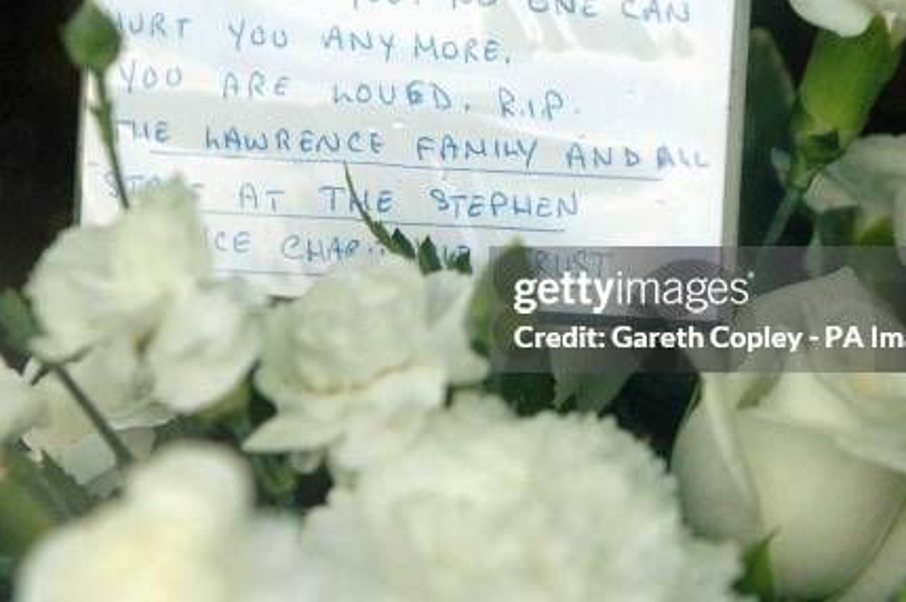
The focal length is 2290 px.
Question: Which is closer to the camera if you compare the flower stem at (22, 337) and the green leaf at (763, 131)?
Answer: The flower stem.

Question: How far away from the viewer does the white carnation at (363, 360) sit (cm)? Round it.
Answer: 34 cm.

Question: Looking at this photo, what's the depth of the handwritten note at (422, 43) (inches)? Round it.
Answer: 17 in.

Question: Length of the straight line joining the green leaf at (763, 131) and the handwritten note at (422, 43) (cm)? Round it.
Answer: 7 cm.

